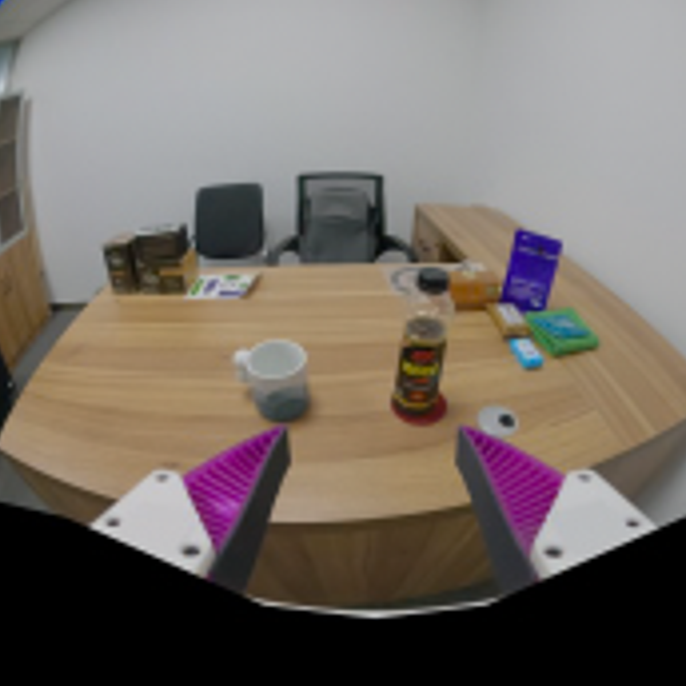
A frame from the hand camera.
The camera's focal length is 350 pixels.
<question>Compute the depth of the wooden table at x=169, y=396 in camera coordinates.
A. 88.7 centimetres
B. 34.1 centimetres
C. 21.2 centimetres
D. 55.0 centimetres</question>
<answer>D.</answer>
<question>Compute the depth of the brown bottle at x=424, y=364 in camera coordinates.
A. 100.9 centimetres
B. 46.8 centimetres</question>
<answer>B.</answer>
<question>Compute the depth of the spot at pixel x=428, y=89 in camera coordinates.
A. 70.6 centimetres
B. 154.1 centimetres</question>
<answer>B.</answer>
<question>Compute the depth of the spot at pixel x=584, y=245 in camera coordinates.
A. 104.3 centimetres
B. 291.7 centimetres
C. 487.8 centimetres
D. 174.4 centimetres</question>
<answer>A.</answer>
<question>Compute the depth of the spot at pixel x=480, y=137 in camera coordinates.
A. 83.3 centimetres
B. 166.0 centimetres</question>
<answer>B.</answer>
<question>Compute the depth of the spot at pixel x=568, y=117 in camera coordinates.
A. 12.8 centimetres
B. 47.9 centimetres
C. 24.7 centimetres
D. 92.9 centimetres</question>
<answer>D.</answer>
